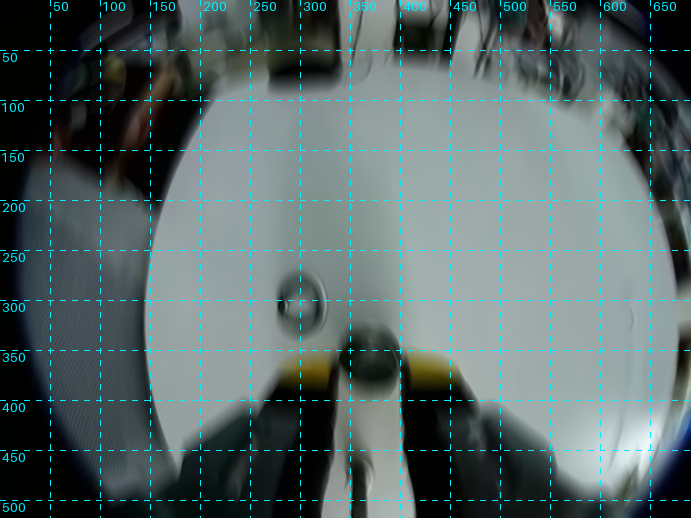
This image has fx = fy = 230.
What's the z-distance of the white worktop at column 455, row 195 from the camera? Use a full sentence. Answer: Along the camera's viewing axis, the white worktop at column 455, row 195 is 18.2 cm out.
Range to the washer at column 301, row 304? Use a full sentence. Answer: The washer at column 301, row 304 appears at a camera distance of 15.4 cm.
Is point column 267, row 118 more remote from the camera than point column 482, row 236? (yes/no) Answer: Yes
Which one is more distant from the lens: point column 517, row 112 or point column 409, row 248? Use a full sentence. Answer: Comparing point column 409, row 248 and point column 517, row 112, the more distant object is point column 517, row 112.
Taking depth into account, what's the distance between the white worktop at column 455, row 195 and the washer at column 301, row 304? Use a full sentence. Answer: A string stretched from the white worktop at column 455, row 195 to the washer at column 301, row 304 would measure 15.4 cm.
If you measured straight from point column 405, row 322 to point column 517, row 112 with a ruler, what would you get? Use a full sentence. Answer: The distance from point column 405, row 322 to point column 517, row 112 is 35.9 cm.
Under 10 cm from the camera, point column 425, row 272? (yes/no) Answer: No
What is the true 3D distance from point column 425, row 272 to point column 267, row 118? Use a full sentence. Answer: The vector from point column 425, row 272 to point column 267, row 118 has a length of 24.9 cm.
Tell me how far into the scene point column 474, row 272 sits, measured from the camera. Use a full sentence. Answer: Measured from the camera, point column 474, row 272 is 16.0 cm away.
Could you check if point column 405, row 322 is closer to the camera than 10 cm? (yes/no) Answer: No
